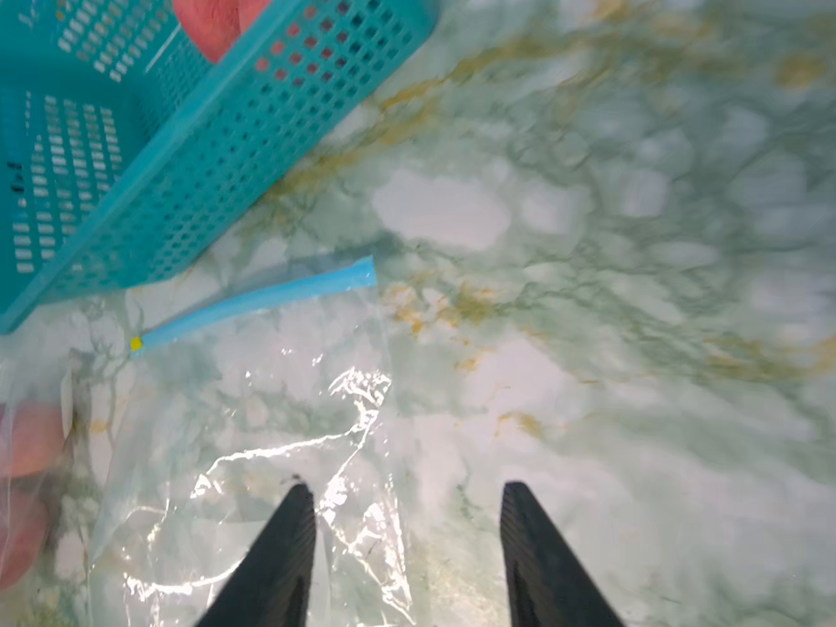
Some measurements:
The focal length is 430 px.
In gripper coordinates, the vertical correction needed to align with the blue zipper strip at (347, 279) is 3 cm down.
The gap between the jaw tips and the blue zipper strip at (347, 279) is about 17 cm.
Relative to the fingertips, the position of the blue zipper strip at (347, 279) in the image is higher.
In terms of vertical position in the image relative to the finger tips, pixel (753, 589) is further down.
